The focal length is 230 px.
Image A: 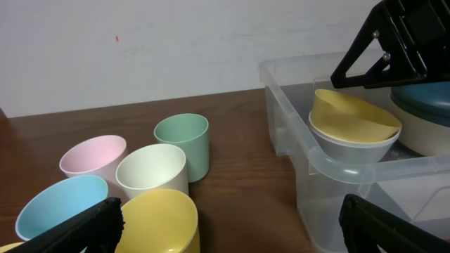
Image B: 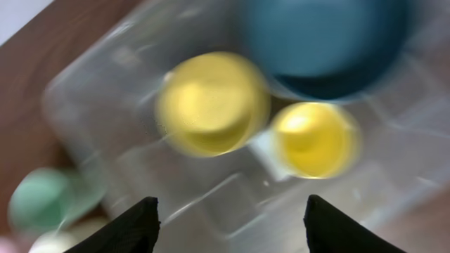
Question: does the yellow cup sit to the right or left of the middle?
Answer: right

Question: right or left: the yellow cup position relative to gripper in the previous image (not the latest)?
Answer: right

